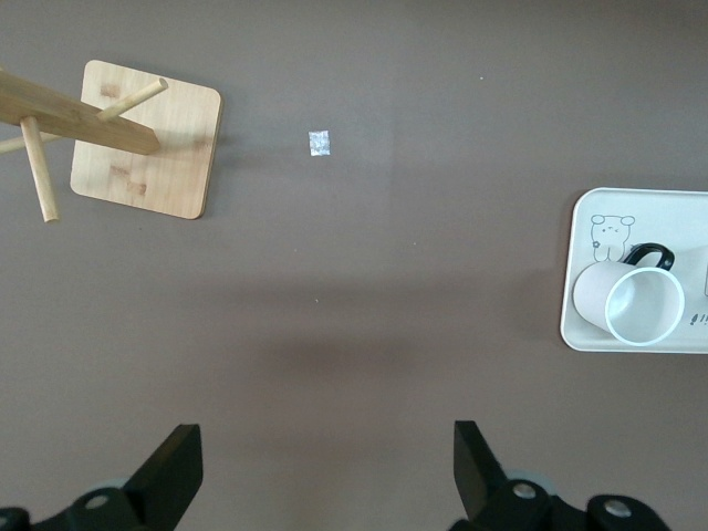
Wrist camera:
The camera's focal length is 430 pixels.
estimated depth of pixel [28, 225]	21 inches.
depth at pixel [172, 478]	5 inches.
pixel [383, 436] camera depth	24 inches.
pixel [393, 202] / pixel [383, 436] distance	13 inches.
pixel [393, 202] camera range	22 inches.
estimated depth of pixel [309, 458]	24 inches.
pixel [418, 505] camera distance	24 inches.
viewer distance to pixel [533, 466]	24 inches.
